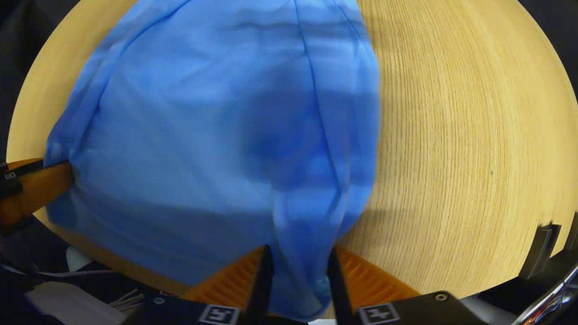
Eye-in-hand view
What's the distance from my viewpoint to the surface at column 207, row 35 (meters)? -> 0.151 m.
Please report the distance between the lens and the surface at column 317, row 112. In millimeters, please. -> 141 mm.
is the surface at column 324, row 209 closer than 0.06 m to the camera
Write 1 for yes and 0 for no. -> 0
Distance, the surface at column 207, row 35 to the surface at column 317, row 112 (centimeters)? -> 12.1 cm.
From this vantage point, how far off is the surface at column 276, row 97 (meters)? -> 0.144 m.
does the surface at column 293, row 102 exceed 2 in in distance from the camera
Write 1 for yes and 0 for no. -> 1
